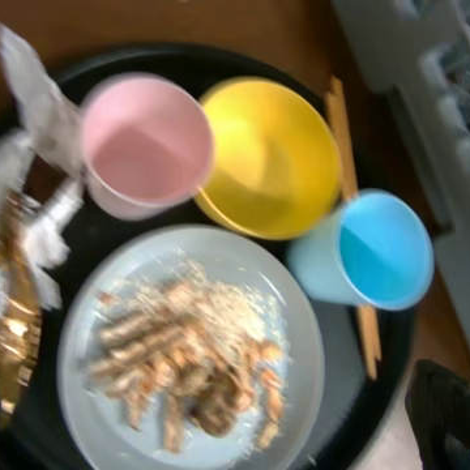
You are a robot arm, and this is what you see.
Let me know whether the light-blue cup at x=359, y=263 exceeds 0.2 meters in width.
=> no
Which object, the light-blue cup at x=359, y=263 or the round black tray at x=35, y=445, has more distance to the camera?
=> That's the light-blue cup.
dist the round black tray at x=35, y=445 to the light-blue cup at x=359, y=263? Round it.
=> Around 26 centimeters, point to point.
